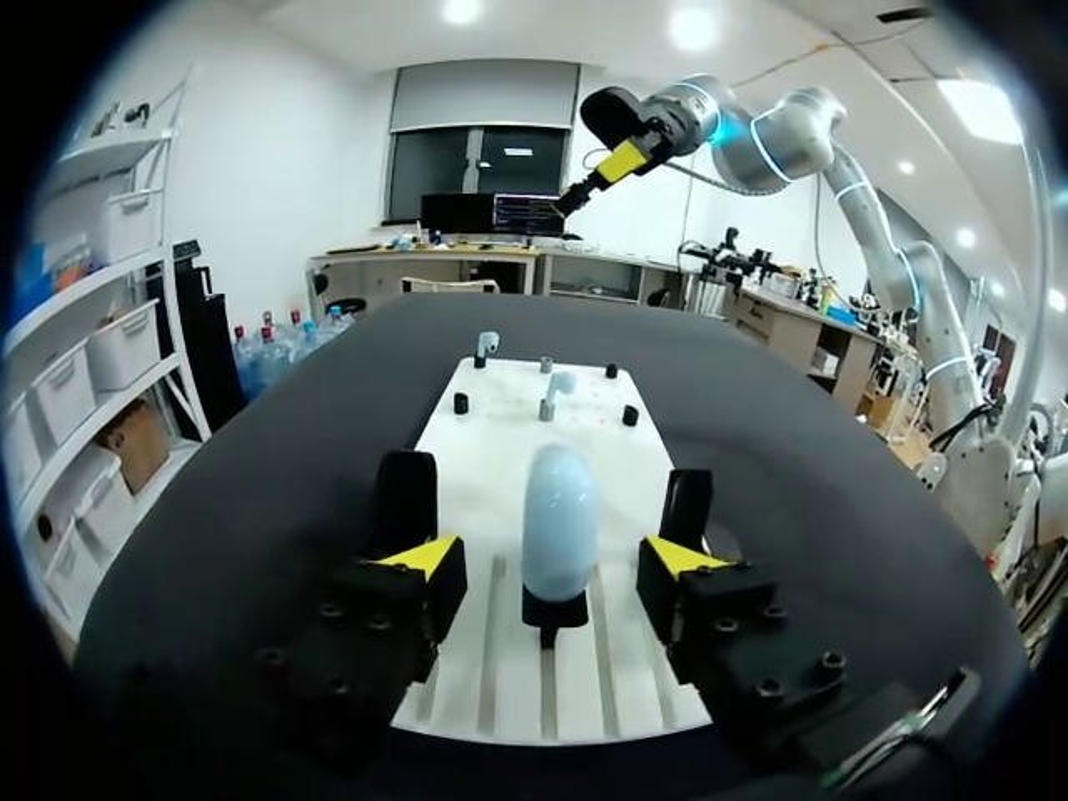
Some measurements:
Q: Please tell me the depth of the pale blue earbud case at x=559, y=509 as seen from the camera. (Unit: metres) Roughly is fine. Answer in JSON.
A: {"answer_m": 0.10}
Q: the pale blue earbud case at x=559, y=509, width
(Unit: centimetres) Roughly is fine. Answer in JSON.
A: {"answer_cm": 2}
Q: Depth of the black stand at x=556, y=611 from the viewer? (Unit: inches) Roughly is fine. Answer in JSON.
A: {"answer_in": 4}
